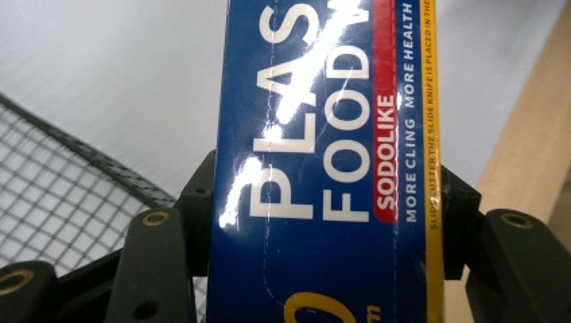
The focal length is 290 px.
Is the surface at <194, 58> located more distant from the camera compared to the surface at <334, 49>?
Answer: yes
Depth of the surface at <314, 225> from the viewer? (Unit: meters)
Answer: ~0.071 m
Depth reading at the surface at <260, 175>? (Unit: meters)
Answer: ~0.075 m
From the camera's point of view, is the surface at <428, 279> more than 0.038 m away?
Answer: yes
the surface at <327, 159> vs the surface at <59, 135>, which is further away
Answer: the surface at <59, 135>
how far away is the surface at <260, 175> from the surface at <194, 58>
(Unit: meters)
Answer: ~0.203 m
Estimate the distance that separates the surface at <334, 49> and the surface at <314, 225>. (Unit: meters)
Answer: ~0.046 m
